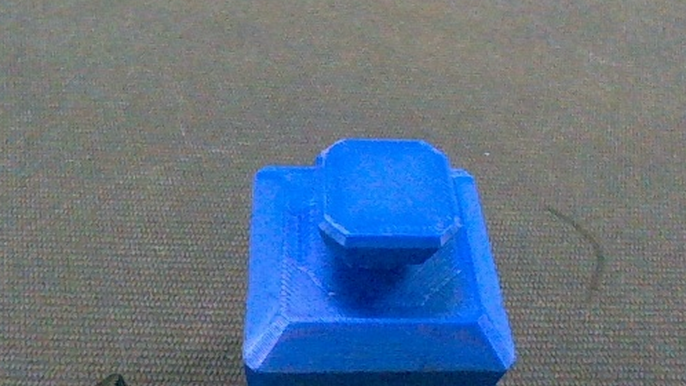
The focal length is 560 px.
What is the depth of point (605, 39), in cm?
28.9
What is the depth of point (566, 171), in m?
0.223
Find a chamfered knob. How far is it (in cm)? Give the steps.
Position in the image: (375, 320)
Endpoints: (247, 306), (503, 306)
Span in pixels = 503 − 247 = 256 px
True span ≈ 4.3 cm
Depth = focal length × true span ÷ span in pixels = 560 × 4.3 ÷ 256 = 9.4 cm
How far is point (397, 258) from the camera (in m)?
0.085
